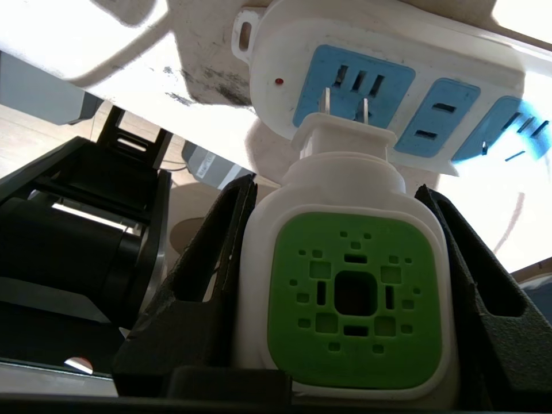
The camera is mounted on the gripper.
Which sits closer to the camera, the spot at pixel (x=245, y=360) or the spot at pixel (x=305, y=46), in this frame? spot at pixel (x=245, y=360)
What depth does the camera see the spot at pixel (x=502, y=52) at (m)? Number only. 0.120
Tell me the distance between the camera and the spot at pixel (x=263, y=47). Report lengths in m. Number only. 0.117
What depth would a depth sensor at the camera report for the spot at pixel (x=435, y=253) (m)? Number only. 0.080
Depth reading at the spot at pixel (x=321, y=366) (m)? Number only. 0.071
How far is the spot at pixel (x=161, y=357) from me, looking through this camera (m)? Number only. 0.070
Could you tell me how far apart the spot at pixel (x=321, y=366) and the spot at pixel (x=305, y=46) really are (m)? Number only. 0.091
